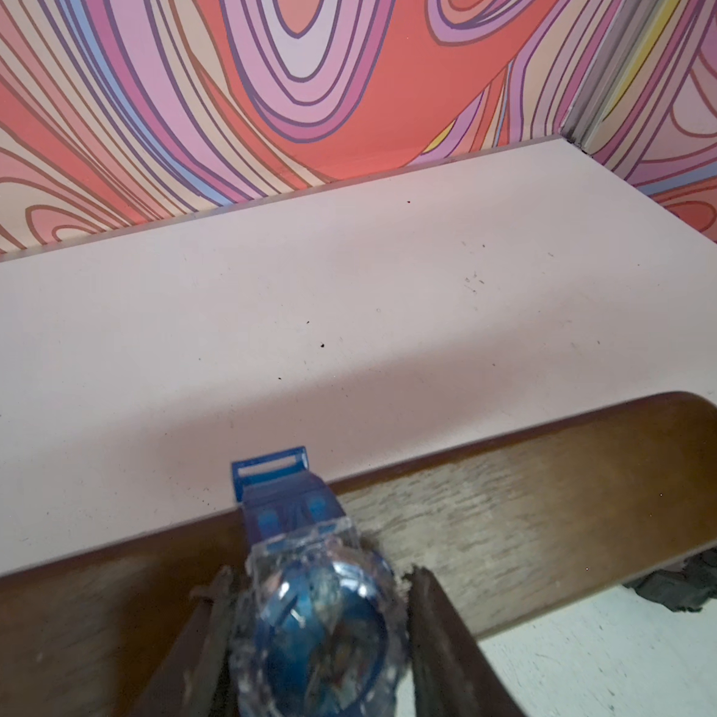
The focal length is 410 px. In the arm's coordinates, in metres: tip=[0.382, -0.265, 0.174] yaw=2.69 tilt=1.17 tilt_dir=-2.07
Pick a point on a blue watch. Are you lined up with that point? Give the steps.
Blue watch: pixel (319, 639)
Going straight down, the gripper lands at: (319, 591)
Offset right in the picture ≈ -0.001 m
Offset up in the picture ≈ -0.011 m
Picture right, in the arm's axes = (cos(yaw), sin(yaw)) = (cos(2.69), sin(2.69)) = (-0.900, 0.436)
Picture up, in the arm's axes = (-sin(yaw), cos(yaw)) = (-0.436, -0.900)
Move = offset right · picture right + offset up · picture up = -0.001 · (-0.900, 0.436) + (-0.011) · (-0.436, -0.900) = (0.006, 0.009) m
New position = tip + move = (0.382, -0.265) + (0.006, 0.009) = (0.388, -0.256) m
Distance to move = √(0.006² + 0.009²) = 0.011 m
Lined up (within 0.02 m)? 0.011 < 0.02, so yes
